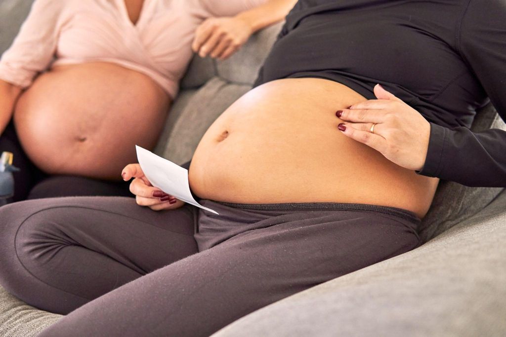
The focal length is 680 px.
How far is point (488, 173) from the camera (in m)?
1.044
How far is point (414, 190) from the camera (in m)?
1.123
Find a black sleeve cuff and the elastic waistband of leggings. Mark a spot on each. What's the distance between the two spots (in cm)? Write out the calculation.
Black sleeve cuff: pixel (435, 151), depth ≈ 102.3 cm
Elastic waistband of leggings: pixel (326, 206), depth ≈ 108.6 cm
Offset across the image ≈ 17.7 cm
Depth offset = 108.6 − 102.3 = 6.3 cm
Distance = √(offset across the image² + depth offset²) = √(17.7² + 6.3²) = 18.8 cm
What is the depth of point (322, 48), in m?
1.251
